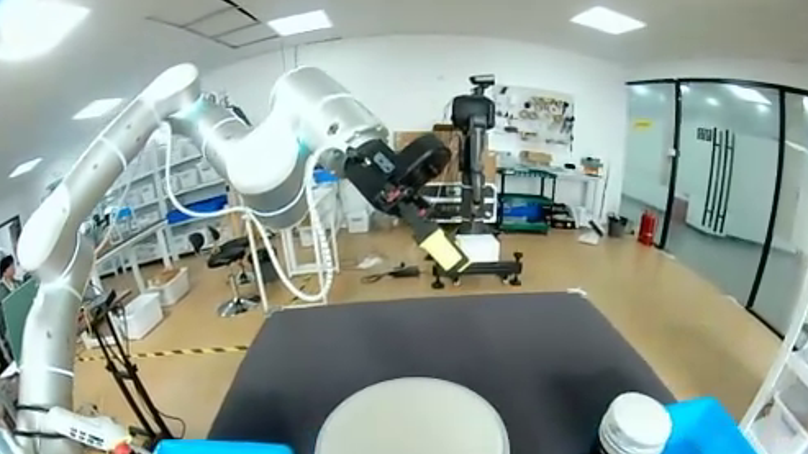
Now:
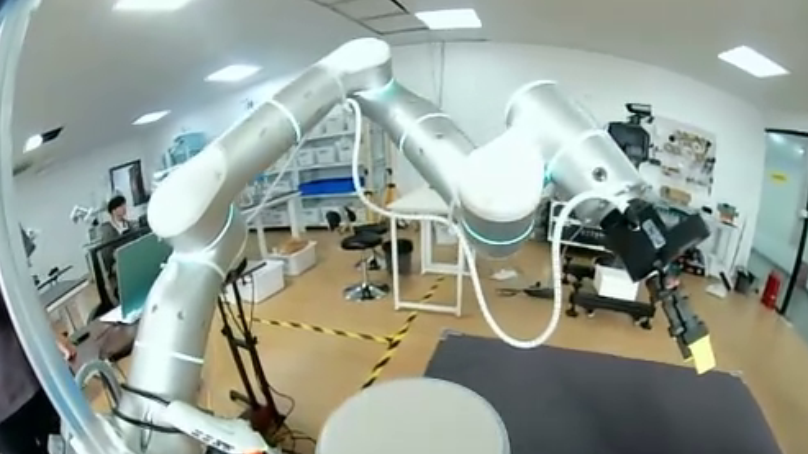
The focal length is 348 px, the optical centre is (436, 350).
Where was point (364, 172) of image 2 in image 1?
[226, 189]
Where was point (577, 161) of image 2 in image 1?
[314, 123]
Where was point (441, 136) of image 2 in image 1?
[230, 137]
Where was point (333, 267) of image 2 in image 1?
[206, 289]
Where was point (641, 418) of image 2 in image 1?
[454, 344]
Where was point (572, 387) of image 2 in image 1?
[382, 330]
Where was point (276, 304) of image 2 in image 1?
[157, 336]
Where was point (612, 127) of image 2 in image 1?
[456, 101]
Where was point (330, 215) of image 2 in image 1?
[193, 237]
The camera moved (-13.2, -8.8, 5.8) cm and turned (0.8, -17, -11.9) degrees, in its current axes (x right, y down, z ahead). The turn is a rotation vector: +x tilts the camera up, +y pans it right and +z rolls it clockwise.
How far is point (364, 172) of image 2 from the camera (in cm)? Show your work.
Match in image 1: (226, 189)
Lens distortion: too large to triangulate
Depth by eye: about 356.7 cm
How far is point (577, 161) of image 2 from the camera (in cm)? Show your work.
Match in image 1: (314, 123)
Lens distortion: too large to triangulate
Depth by eye: about 31.0 cm
